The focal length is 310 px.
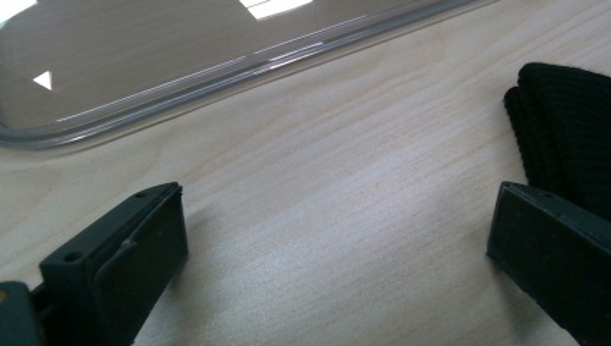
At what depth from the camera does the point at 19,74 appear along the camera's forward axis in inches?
5.17

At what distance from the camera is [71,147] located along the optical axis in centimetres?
11.5

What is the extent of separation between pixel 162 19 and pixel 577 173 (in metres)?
0.172

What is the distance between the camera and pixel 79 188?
0.351 feet

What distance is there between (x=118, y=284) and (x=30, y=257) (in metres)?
0.063

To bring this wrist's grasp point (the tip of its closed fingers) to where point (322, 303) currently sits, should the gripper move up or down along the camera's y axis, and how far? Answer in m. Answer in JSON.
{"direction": "down", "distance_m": 0.031}

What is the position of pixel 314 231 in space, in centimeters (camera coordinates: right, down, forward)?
(0.3, 1.9, 10.0)

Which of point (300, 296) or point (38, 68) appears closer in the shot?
point (300, 296)

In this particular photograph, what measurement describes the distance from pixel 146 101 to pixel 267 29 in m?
0.063

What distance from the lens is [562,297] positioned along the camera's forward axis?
0.213 ft

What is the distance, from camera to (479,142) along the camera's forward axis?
115 millimetres

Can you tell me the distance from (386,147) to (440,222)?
0.032 meters

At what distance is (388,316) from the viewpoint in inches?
3.51

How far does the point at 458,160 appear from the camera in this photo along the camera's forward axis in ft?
0.366

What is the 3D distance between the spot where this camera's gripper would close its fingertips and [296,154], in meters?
0.019

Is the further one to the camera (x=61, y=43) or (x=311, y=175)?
(x=61, y=43)

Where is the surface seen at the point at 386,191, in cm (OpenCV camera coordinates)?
(2.8, 0.6, 10.6)

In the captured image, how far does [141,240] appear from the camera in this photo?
0.066 meters

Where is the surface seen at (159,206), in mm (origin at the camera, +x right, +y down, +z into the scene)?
(-34, 8, 73)

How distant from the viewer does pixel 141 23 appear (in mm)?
146

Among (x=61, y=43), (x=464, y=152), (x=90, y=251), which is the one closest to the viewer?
(x=90, y=251)

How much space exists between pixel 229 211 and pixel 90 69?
3.65 inches

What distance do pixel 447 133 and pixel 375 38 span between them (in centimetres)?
5.6

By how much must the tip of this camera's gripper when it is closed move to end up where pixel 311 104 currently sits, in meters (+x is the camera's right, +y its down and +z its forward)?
(-0.008, -0.033, 0.011)

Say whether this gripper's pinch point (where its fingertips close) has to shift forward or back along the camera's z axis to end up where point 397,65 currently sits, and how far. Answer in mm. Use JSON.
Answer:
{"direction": "forward", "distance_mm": 20}

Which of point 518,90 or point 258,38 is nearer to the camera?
point 518,90

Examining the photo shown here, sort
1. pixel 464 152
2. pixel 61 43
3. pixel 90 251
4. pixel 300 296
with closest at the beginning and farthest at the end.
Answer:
pixel 90 251 → pixel 300 296 → pixel 464 152 → pixel 61 43
